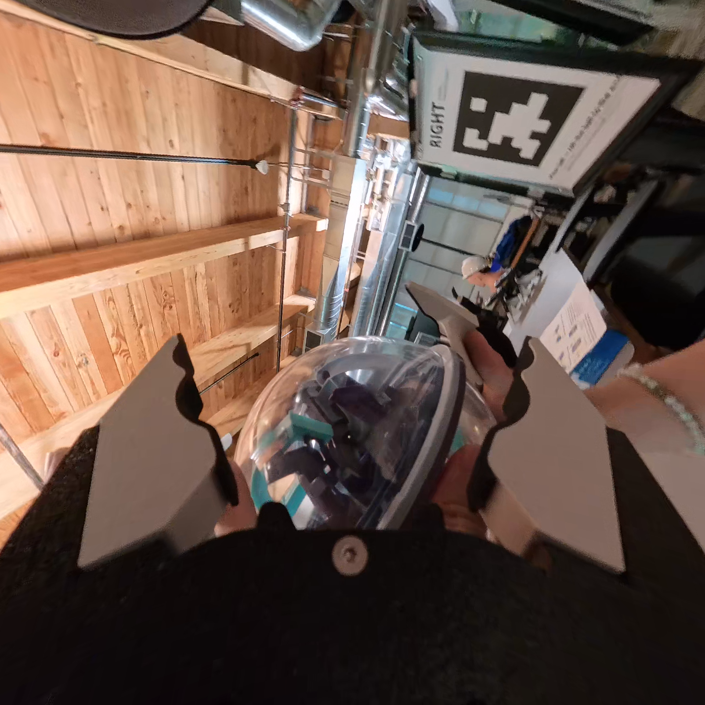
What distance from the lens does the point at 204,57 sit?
6.234 feet

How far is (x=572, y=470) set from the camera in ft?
0.224

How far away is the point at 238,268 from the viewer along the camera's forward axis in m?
3.469

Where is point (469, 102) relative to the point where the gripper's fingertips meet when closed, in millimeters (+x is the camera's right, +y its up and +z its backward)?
(171, 352, -282)

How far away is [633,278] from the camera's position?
3.230 feet

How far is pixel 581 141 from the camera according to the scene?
430 millimetres

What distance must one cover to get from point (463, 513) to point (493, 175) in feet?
2.082

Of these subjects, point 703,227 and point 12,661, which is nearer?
point 12,661

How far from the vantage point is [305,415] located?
15.0 centimetres

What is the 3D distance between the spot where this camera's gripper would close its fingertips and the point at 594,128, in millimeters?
507

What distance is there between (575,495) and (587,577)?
0.016 metres

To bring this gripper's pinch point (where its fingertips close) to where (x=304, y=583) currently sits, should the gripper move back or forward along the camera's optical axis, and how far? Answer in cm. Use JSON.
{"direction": "back", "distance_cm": 10.6}

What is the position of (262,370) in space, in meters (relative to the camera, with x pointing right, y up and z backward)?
(-1.487, -0.295, -4.898)

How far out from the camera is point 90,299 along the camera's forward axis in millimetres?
2206

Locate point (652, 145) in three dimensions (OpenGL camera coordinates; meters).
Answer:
(0.638, 0.439, -0.629)

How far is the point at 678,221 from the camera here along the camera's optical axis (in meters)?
0.621

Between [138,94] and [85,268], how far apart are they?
122.5 cm

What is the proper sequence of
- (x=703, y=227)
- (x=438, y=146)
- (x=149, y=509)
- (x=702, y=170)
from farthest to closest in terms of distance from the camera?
1. (x=702, y=170)
2. (x=703, y=227)
3. (x=438, y=146)
4. (x=149, y=509)

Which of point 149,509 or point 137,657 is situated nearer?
point 137,657

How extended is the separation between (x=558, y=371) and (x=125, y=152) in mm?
2839

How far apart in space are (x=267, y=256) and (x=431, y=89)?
3.733 m

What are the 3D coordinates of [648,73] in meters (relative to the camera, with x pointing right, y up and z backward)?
(0.323, 0.305, -0.324)

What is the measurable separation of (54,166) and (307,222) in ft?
7.886

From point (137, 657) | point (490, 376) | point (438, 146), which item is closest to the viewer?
point (137, 657)

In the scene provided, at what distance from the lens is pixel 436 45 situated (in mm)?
375

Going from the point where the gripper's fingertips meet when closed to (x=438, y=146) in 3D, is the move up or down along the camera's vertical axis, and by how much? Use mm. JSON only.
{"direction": "up", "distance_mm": 361}
